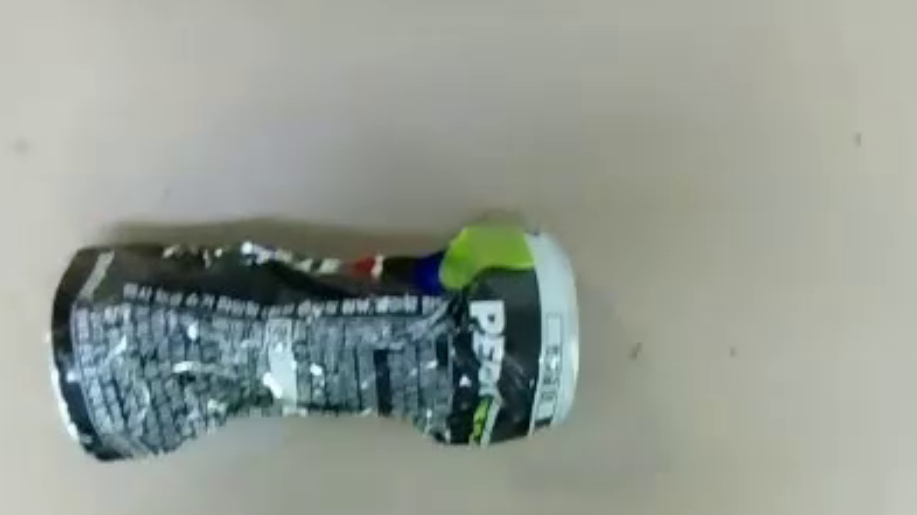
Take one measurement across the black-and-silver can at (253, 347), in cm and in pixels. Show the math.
Real size ≈ 12.6 cm
Edges: (52, 359), (577, 330)
Size in pixels = √((577 − 52)² + (359 − 330)²) = 526 px
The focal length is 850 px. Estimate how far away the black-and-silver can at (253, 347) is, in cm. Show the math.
Distance = focal length × real size / size in pixels = 850 × 12.6 / 526 = 20.4 cm
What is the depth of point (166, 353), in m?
0.198
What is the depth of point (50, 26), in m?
0.221
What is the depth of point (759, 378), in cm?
26.1
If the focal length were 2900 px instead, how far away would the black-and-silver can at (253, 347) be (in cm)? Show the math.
Distance = focal length × real size / size in pixels = 2900 × 12.6 / 526 = 69.5 cm
